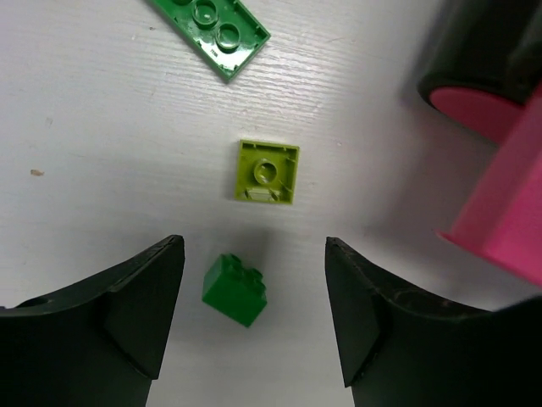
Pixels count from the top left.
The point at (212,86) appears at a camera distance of 18.6 cm.
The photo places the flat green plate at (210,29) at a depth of 17.3 cm.
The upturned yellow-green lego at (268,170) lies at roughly 18.4 cm from the camera.
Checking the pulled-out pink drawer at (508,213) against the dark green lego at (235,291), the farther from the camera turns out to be the dark green lego.
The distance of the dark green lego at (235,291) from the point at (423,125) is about 15.2 cm.
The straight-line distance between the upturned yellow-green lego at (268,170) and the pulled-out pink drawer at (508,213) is 11.1 cm.
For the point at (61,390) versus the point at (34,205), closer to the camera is the point at (61,390).
